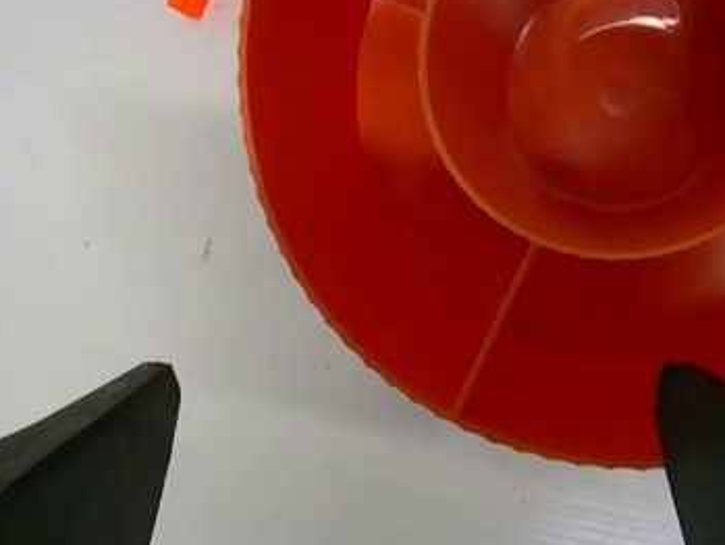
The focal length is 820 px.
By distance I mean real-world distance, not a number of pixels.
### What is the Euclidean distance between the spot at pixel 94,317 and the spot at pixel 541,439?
Best guess: 0.189 meters.

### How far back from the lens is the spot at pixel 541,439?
Roughly 0.158 meters from the viewpoint.

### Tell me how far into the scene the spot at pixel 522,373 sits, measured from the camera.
It's about 0.176 meters away.

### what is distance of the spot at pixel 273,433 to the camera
0.280 meters, roughly.

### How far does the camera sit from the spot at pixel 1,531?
I'd estimate 0.091 meters.

